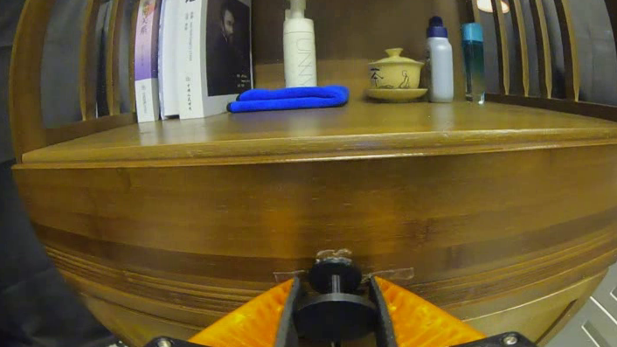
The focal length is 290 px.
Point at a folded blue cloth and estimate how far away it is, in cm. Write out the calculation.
Location: (288, 98)
Endpoints: (231, 102), (349, 95)
Apparent size = sqrt((349 - 231)^2 + (102 - 95)^2) = 118 px
Physical size: about 13.7 cm
Distance = focal length * physical size / apparent size = 290 * 13.7 / 118 = 33.7 cm
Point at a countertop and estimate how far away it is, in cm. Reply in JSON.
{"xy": [334, 137], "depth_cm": 13.0}
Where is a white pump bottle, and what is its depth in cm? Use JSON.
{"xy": [300, 40], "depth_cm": 34.1}
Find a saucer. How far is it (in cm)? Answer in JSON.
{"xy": [398, 96], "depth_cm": 34.5}
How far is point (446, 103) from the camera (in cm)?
34.8
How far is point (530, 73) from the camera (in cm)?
30.3
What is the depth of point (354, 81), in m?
0.459
